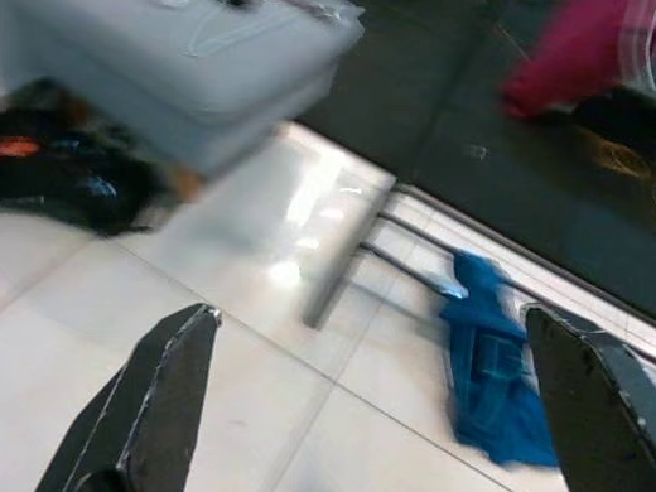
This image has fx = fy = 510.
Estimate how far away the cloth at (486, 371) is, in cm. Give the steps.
Actual span ≈ 40.3 cm
Endpoints: (457, 253), (509, 461)
Span in the image = sqrt((509 - 457)^2 + (461 - 253)^2) = 214 px
Distance = focal length * actual span / span in the image = 510 * 40.3 / 214 = 96.0 cm
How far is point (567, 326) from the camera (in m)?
0.094
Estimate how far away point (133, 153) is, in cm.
96.8
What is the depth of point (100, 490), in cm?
6.6
